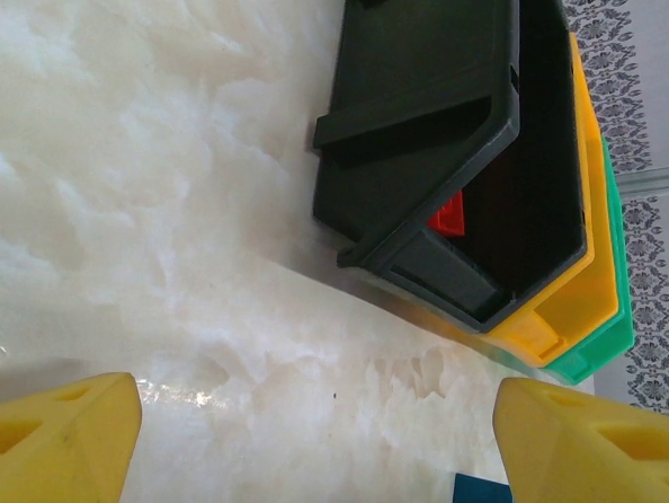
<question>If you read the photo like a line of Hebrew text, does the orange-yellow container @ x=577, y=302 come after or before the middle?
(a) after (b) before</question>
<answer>(b) before</answer>
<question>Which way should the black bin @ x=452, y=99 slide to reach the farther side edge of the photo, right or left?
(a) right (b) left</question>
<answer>(b) left</answer>
